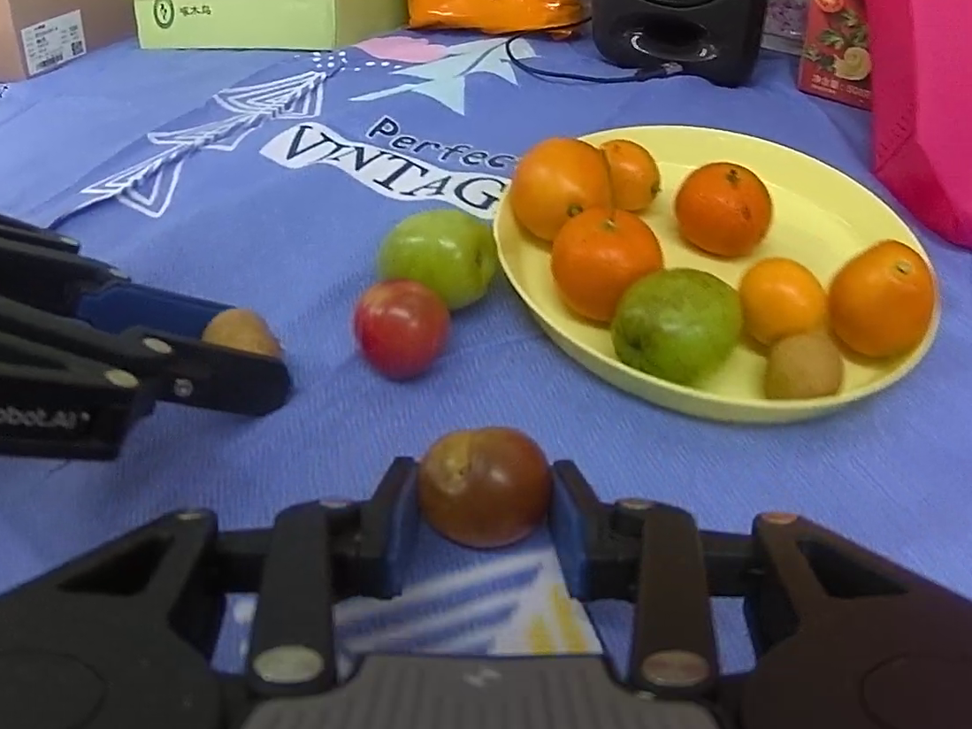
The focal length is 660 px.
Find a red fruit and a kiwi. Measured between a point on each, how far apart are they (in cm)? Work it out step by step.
Red fruit: pixel (401, 320), depth ≈ 20.4 cm
Kiwi: pixel (805, 364), depth ≈ 19.4 cm
Difference across the image ≈ 13.0 cm
Depth difference = 20.4 − 19.4 = 1.0 cm
Straight-line distance = √(difference across the image² + depth difference²) = √(13.0² + 1.0²) = 13.0 cm
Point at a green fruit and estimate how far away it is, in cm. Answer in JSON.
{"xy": [677, 325], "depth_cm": 19.5}
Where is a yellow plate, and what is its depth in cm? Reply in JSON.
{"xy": [829, 217], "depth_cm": 28.7}
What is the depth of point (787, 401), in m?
0.184
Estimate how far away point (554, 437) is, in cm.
19.6
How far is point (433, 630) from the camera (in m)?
0.143
